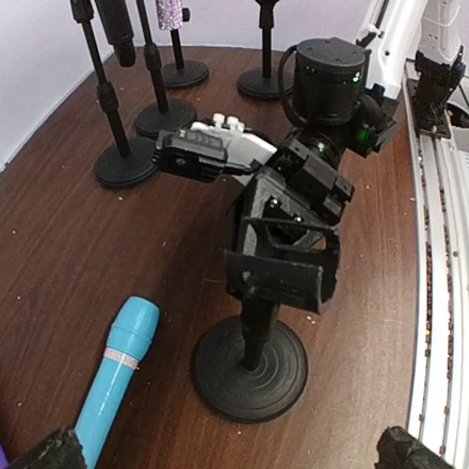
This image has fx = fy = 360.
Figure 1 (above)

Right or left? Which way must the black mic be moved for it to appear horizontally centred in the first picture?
Right
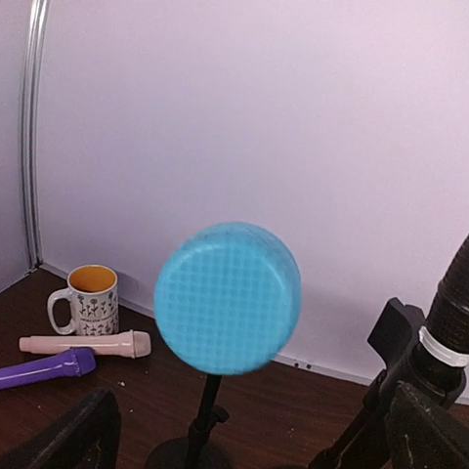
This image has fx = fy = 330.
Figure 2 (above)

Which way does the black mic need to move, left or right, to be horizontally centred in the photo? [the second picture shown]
Left
